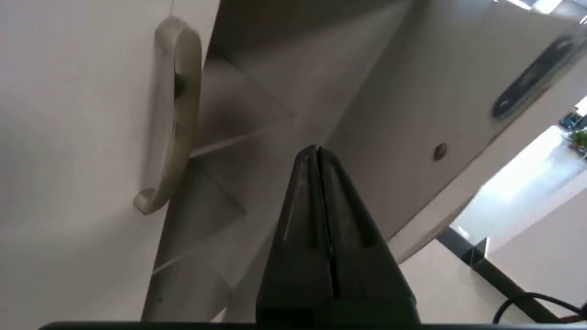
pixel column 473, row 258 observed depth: 65.7 in.
